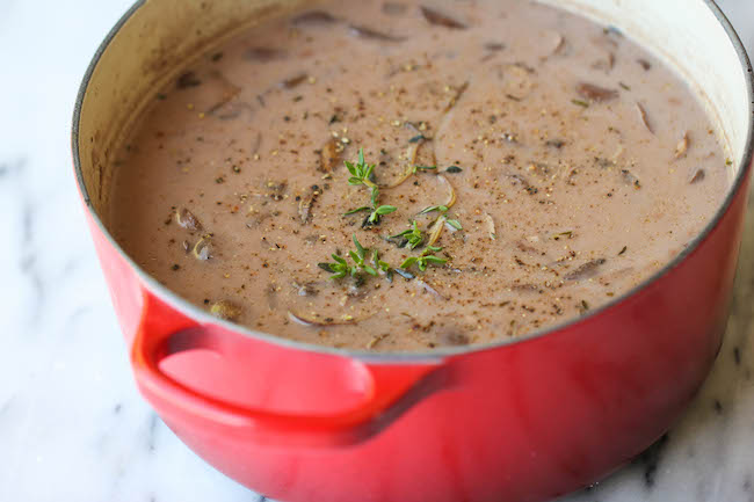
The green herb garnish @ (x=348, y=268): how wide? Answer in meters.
0.015 m
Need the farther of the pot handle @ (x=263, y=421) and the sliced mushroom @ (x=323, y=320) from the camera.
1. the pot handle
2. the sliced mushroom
2.
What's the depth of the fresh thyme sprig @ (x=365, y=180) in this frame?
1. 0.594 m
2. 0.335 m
1.
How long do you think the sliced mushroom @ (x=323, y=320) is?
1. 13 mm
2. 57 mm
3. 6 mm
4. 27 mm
4.
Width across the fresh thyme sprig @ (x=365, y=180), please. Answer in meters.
0.016 m
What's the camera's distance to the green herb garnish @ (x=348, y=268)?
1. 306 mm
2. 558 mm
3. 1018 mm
2.
